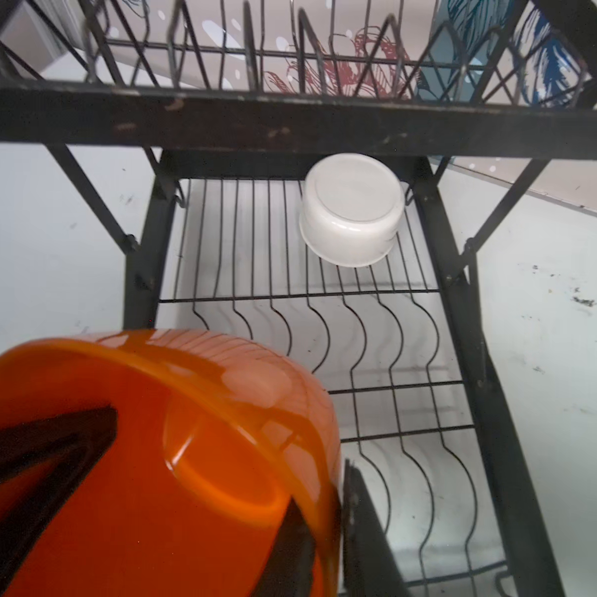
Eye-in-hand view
Is the pointing axis of your fingers within 16 mm of the white bowl at (354, 204)? True or false?
false
Determine which is closer to the fingertips between the dish rack at (447, 405) and the orange bowl at (168, 521).
the orange bowl
If the end effector travels 420 mm straight along where it's pointed, does it stop short of the white bowl at (354, 204)? True or false?
false
